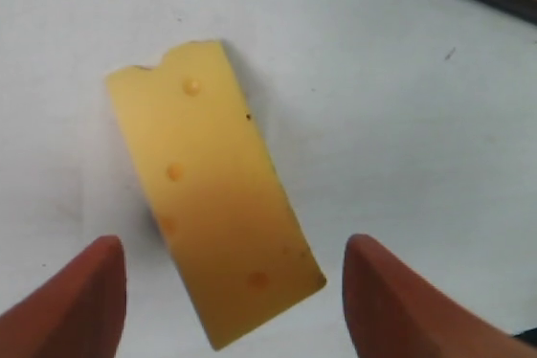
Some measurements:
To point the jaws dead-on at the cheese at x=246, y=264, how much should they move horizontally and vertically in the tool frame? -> Translate 0.2 centimetres right and 0.9 centimetres up.
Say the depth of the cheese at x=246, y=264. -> Maybe 10.8 centimetres.
